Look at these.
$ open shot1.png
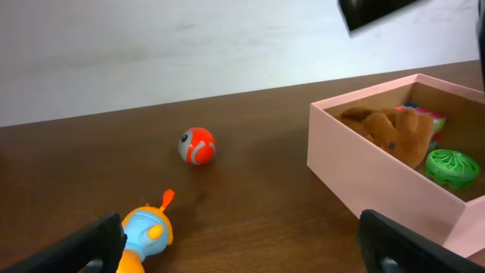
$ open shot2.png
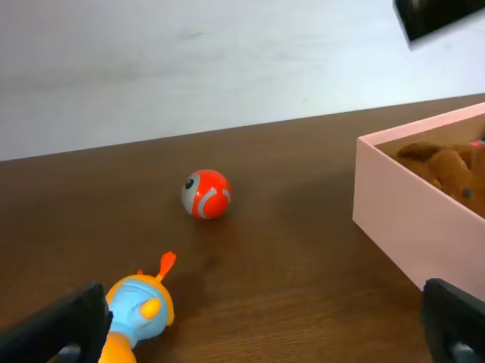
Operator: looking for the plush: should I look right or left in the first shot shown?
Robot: Right
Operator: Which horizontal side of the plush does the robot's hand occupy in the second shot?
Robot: Left
